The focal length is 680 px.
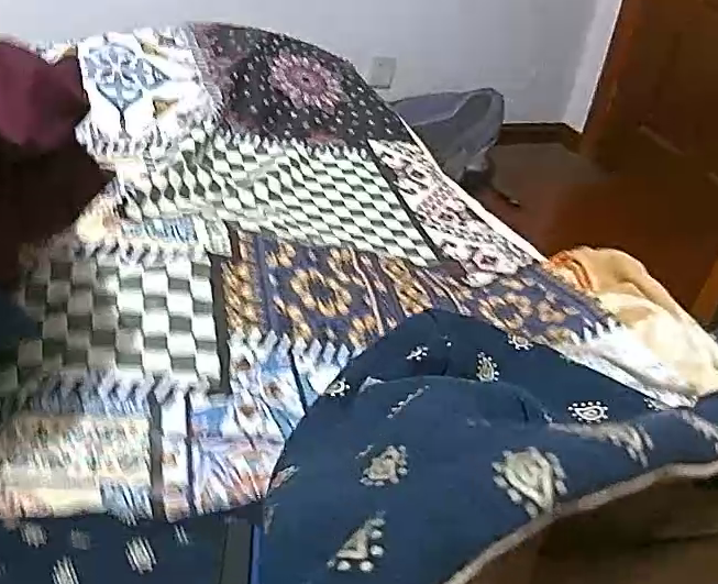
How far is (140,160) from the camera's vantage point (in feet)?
1.83

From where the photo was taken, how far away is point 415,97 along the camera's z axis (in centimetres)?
173.7

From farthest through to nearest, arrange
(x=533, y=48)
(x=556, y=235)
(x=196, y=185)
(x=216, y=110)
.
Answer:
1. (x=533, y=48)
2. (x=556, y=235)
3. (x=216, y=110)
4. (x=196, y=185)

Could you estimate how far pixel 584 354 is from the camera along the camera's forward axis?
1.381 ft

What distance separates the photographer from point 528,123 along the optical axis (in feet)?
7.39

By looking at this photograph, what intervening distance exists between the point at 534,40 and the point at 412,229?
1.70m

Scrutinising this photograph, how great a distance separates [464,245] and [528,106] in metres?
1.78

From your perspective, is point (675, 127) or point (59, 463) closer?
point (59, 463)

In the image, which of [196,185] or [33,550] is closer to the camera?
[33,550]

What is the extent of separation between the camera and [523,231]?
1723mm

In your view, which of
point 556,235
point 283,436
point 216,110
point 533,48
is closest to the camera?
point 283,436

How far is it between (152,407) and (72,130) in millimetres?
152

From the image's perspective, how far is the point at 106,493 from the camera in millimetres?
300

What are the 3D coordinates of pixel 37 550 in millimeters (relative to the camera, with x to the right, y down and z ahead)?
(-131, 105, 241)

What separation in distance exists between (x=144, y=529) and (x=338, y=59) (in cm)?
70.6

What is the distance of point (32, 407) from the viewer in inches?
12.45

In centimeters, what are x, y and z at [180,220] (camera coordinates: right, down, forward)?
(-12.0, -5.0, 44.6)

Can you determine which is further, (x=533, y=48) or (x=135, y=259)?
(x=533, y=48)

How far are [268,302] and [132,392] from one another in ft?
0.37

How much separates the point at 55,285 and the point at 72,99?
0.524ft

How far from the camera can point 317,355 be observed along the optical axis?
409 millimetres

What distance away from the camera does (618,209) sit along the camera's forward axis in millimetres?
2013

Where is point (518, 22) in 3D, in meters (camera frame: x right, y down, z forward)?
(0.506, -0.844, 1.956)
